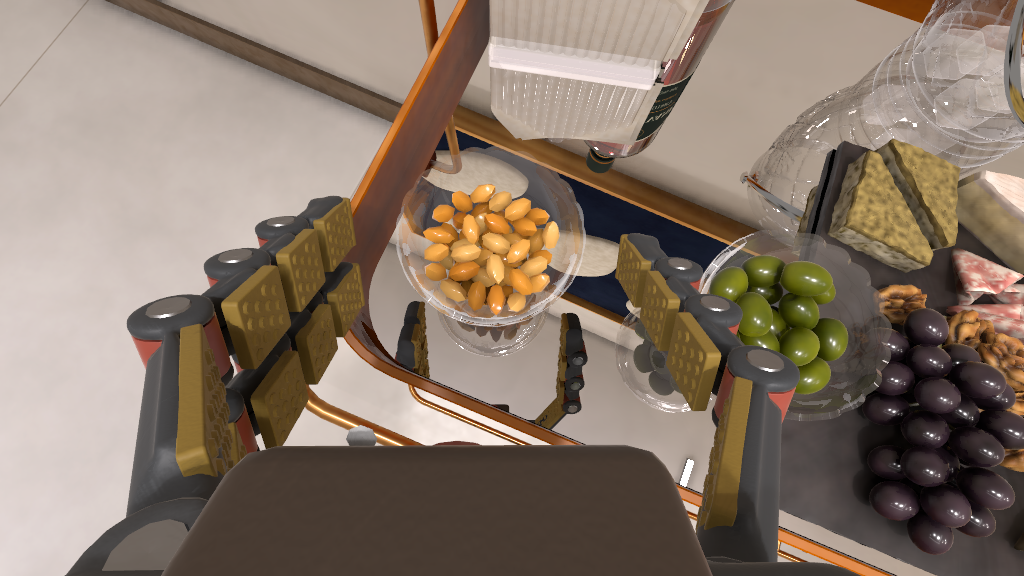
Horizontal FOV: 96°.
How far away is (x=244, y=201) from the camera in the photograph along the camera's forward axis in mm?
991

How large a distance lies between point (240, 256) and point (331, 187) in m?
0.97

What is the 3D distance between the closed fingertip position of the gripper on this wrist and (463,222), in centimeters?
4.9

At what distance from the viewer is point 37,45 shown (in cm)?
106.3

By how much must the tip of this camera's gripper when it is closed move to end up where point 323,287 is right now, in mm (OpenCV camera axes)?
(-56, 7, -9)

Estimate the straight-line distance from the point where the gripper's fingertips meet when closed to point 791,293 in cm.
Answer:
13.2

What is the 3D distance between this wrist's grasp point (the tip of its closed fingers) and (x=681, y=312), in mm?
71

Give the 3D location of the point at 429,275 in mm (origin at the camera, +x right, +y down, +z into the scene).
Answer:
(-36, -5, 204)

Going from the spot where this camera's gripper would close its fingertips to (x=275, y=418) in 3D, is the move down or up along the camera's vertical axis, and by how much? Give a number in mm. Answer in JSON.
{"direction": "down", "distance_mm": 40}

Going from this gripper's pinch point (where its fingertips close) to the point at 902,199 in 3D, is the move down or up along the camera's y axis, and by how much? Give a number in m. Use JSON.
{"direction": "up", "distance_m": 0.040}

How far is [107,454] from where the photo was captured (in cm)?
86.4

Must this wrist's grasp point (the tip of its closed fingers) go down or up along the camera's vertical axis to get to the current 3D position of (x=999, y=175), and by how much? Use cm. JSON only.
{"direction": "up", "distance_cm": 5.1}

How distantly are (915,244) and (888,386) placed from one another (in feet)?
0.26

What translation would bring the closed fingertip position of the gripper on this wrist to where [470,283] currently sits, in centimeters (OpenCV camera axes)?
(-1.0, 0.5, 4.4)

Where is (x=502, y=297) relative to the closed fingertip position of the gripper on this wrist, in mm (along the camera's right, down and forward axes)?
(4, 11, 33)

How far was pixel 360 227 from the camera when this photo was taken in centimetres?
24.2

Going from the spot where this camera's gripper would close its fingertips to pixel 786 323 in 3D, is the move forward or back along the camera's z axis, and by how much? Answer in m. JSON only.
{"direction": "forward", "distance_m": 0.033}

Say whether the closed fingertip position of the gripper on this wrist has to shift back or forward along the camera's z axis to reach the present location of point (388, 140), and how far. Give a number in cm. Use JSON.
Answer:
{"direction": "forward", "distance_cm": 7.1}

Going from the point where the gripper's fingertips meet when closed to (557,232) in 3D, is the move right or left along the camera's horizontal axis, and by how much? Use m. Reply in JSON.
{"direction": "right", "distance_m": 0.029}

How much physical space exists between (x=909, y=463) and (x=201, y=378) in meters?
0.27
